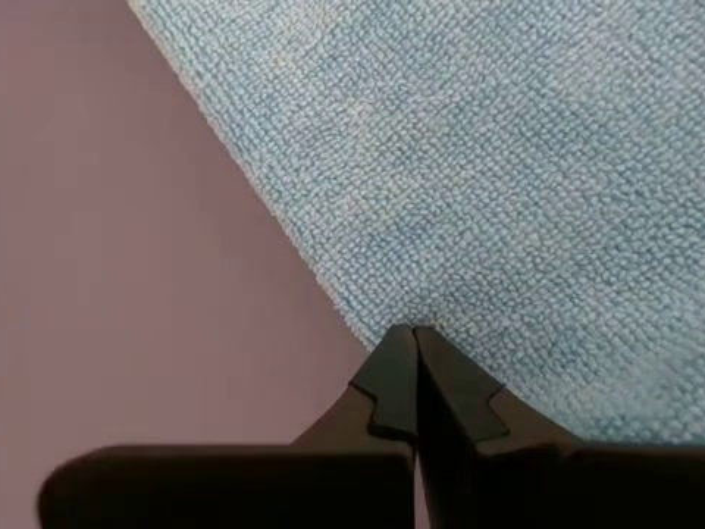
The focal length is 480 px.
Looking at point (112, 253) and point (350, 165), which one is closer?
point (350, 165)

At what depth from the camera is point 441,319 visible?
11.1 centimetres

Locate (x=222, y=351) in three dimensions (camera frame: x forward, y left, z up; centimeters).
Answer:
(15.2, 4.1, -2.8)

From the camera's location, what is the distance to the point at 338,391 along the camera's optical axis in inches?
5.47

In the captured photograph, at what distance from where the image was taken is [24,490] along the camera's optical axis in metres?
0.17

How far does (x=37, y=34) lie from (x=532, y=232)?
20.7cm

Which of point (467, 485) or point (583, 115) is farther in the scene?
point (583, 115)

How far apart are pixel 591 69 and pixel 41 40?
204mm

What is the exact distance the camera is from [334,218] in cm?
12.1

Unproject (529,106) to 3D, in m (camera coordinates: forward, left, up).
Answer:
(0.112, -0.042, 0.037)

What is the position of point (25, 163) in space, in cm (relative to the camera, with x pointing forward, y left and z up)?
(19.0, 13.0, 4.0)

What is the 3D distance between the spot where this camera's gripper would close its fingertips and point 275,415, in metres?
0.06

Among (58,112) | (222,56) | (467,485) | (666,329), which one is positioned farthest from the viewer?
(58,112)

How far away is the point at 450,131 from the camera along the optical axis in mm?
116

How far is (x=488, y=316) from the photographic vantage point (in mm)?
108

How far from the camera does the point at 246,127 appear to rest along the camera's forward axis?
130mm

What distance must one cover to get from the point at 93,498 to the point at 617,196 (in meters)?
0.11

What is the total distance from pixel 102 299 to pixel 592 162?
0.16 meters

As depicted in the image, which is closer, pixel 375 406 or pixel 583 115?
pixel 375 406

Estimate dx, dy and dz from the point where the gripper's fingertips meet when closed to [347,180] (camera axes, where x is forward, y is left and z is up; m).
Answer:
(0.012, 0.014, 0.040)

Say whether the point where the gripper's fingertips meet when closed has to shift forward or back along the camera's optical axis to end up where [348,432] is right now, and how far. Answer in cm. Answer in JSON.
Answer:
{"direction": "back", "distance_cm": 4.9}

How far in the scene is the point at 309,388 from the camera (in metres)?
0.14

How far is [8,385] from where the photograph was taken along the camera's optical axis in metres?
0.18

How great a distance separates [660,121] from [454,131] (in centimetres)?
4.5

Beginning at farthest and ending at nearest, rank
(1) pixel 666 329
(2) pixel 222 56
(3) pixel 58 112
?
(3) pixel 58 112, (2) pixel 222 56, (1) pixel 666 329

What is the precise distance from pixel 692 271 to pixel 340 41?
0.10 meters

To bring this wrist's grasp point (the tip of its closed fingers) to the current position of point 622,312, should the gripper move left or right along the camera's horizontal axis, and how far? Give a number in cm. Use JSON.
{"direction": "right", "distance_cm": 4.5}
